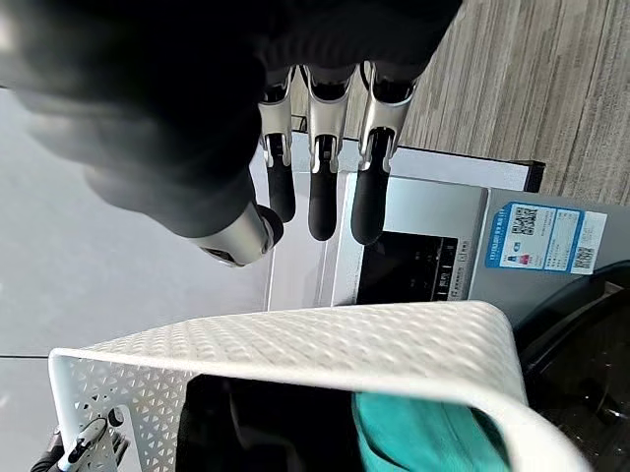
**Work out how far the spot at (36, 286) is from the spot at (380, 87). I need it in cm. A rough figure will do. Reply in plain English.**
A straight line from the spot at (36, 286) to the spot at (380, 87) would be 78cm long.

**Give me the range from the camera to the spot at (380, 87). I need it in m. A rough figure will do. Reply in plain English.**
The estimated depth of the spot at (380, 87) from the camera is 0.11m.

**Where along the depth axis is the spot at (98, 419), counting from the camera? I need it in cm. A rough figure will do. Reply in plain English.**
Relative to the camera, the spot at (98, 419) sits at a depth of 32cm.

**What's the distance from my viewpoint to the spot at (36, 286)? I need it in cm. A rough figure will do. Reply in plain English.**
Along the camera's viewing axis, the spot at (36, 286) is 63cm out.

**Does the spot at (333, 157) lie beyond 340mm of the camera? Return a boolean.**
False

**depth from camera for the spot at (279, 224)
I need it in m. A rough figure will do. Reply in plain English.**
The distance between the lens and the spot at (279, 224) is 0.12m.

